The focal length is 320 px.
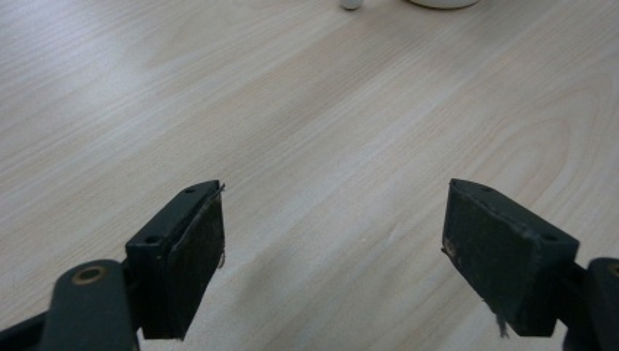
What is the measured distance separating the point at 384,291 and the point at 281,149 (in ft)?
0.254

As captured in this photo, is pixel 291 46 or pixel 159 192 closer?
pixel 159 192

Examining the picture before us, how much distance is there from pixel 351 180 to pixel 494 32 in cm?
13.7

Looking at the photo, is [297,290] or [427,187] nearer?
[297,290]

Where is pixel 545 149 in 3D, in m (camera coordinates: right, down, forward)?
(0.111, -0.012, 0.147)

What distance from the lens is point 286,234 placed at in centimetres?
13.1

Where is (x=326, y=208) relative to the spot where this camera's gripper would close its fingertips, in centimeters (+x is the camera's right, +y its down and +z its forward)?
(-0.3, 0.8, 2.4)

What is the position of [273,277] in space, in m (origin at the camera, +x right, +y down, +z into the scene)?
(-0.013, 0.039, 0.122)

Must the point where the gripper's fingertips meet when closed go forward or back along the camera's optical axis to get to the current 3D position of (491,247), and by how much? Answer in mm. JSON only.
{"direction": "back", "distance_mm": 34}

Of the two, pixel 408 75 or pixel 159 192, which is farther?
pixel 408 75

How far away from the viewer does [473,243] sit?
0.277 ft

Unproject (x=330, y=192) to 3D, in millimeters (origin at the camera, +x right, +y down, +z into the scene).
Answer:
(10, 8, 140)

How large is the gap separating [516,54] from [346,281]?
0.532 feet

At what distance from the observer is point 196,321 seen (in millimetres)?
115

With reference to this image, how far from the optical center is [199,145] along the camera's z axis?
155 mm

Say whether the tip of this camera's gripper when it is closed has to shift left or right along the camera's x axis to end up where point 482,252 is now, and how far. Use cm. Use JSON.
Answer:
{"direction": "right", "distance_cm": 3.5}

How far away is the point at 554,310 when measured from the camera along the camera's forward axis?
0.219ft

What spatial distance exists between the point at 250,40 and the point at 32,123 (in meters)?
0.126

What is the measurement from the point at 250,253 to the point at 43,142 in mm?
125

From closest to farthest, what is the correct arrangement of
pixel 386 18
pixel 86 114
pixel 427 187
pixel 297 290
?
pixel 297 290 < pixel 427 187 < pixel 86 114 < pixel 386 18

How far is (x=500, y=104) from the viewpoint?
0.162 metres

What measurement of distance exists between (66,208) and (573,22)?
29.5 centimetres

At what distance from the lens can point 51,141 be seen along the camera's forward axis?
0.159m

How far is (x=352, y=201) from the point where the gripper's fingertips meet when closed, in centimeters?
2.7

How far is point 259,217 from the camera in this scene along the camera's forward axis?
5.31 inches

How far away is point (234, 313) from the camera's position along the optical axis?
4.55 inches

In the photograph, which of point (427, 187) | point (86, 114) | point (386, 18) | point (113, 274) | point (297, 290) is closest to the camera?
point (113, 274)
